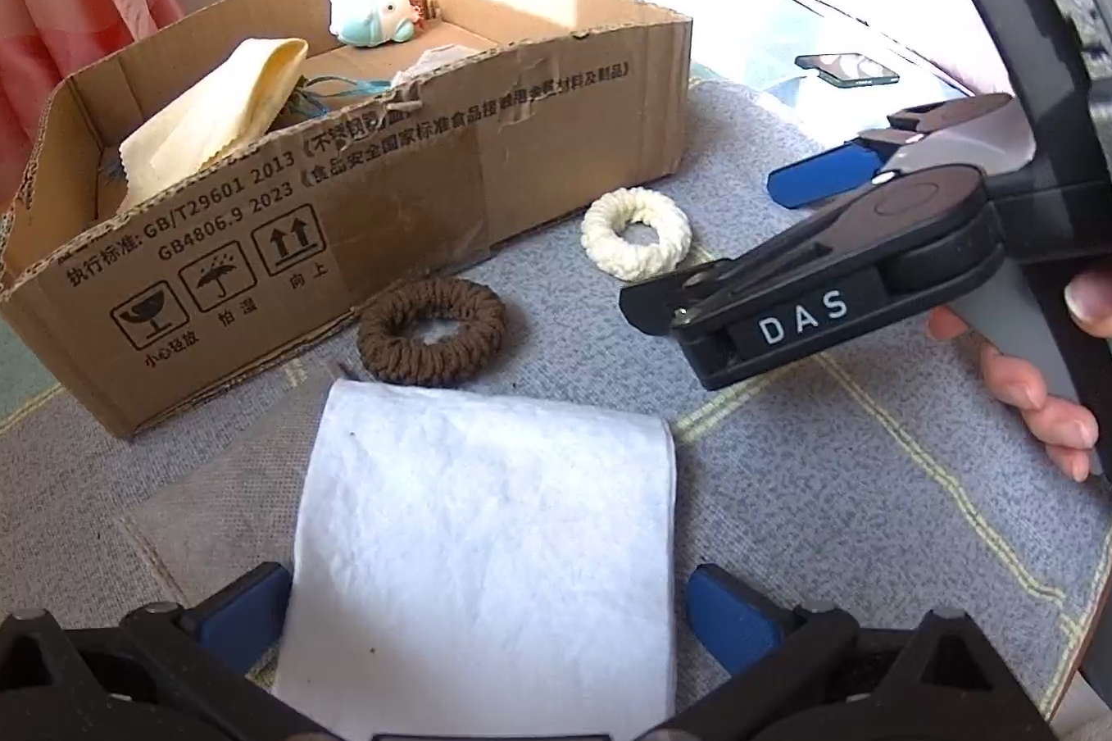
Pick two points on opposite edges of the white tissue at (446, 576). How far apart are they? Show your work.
Real span ≈ 9.3 cm
Opposite edges: (294, 562), (672, 597)
Apparent span = sqrt((672 - 294)^2 + (597 - 562)^2) = 380 px
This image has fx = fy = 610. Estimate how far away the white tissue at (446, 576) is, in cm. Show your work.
Distance from the camera = focal length * real span / apparent span = 610 * 9.3 / 380 = 14.9 cm
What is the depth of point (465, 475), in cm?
15.5
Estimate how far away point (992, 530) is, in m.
0.148
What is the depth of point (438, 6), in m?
0.341
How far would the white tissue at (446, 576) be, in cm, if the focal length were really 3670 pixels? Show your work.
Distance from the camera = focal length * real span / apparent span = 3670 * 9.3 / 380 = 89.8 cm
